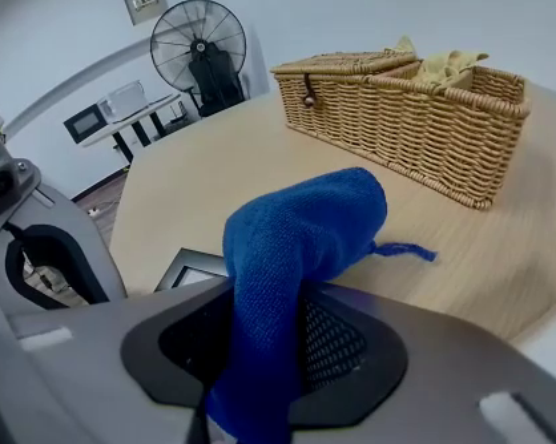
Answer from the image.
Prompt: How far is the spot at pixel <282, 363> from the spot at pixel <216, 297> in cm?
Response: 4.1 cm

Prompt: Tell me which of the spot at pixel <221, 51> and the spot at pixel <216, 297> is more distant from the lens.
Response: the spot at pixel <221, 51>

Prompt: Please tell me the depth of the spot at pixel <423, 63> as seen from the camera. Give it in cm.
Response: 16.6 cm

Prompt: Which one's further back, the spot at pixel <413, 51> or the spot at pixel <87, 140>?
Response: the spot at pixel <87, 140>

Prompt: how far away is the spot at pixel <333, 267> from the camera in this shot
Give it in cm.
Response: 10.9 cm

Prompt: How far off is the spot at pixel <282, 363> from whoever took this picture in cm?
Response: 8.2 cm

